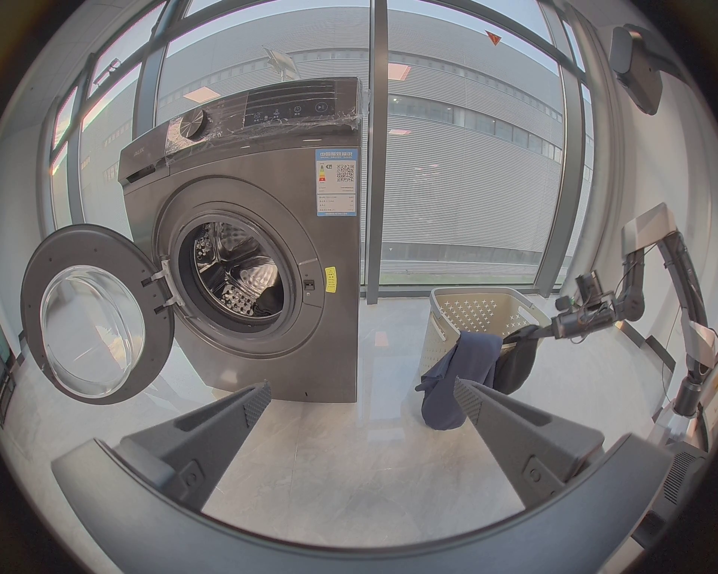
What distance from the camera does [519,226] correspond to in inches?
44.56

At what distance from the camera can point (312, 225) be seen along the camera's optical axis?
0.33 meters

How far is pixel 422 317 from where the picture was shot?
1064 mm

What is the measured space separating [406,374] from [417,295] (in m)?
0.63

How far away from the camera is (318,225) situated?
32.5 cm

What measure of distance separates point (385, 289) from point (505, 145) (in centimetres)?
123.4

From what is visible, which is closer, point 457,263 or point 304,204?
point 304,204

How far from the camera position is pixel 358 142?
0.864ft

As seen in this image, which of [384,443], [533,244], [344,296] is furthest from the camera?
[533,244]

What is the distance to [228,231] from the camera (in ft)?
2.05

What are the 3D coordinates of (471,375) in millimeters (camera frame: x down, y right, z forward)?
(212, 267, 396)

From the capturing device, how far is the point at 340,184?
29.3 centimetres

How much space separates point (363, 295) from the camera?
1.22 meters

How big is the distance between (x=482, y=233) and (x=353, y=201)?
1.22 metres

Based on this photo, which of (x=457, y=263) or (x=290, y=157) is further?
(x=457, y=263)

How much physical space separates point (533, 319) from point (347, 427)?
71.8 centimetres

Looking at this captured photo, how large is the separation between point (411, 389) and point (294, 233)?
0.66 meters

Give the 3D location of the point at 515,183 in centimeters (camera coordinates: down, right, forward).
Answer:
(-68.9, 105.2, 98.3)

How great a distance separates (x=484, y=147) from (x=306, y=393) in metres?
1.53

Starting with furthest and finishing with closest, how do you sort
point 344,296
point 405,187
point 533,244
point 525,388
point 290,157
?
point 533,244 > point 405,187 > point 525,388 > point 344,296 > point 290,157

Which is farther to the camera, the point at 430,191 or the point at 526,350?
the point at 430,191

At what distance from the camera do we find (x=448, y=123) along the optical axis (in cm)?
82.4

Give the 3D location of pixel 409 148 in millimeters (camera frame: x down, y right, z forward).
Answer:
(-751, 278, 899)
